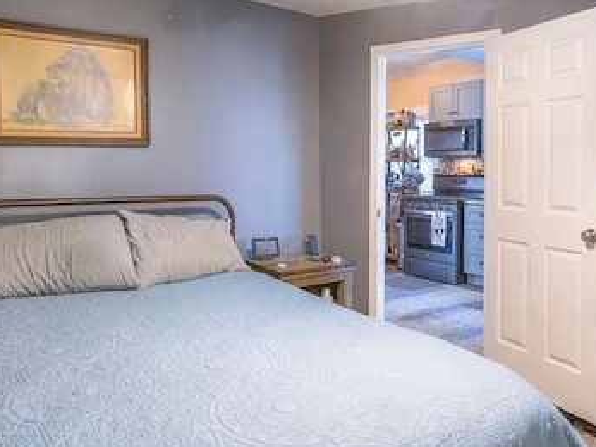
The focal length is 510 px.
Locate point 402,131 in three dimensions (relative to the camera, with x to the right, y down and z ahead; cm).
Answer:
(142, -125, 677)

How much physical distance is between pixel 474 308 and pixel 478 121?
6.90 ft

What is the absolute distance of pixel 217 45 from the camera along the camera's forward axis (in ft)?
10.8

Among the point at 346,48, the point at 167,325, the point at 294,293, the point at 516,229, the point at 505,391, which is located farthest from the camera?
the point at 346,48

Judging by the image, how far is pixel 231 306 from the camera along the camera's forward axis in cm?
219

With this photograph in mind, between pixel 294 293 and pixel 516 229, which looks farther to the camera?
pixel 516 229

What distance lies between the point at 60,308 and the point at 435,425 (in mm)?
1606

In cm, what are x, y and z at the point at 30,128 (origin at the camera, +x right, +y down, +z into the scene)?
(-142, -51, 274)

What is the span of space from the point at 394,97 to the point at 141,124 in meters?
4.62

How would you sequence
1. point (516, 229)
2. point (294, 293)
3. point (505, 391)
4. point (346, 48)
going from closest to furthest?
point (505, 391)
point (294, 293)
point (516, 229)
point (346, 48)

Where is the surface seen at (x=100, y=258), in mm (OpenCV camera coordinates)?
(-927, 155, 2487)

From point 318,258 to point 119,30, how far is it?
1.90 meters

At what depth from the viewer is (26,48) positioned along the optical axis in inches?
105

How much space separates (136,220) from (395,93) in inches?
197

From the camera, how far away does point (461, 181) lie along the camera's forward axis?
583cm

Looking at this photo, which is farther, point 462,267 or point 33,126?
point 462,267

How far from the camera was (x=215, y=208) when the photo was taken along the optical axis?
3396mm

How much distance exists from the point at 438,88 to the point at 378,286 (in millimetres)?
3228

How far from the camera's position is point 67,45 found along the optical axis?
2.77 meters

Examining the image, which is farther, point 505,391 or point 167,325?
point 167,325

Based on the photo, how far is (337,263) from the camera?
339 centimetres

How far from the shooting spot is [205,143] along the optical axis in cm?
332

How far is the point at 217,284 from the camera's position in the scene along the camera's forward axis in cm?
257
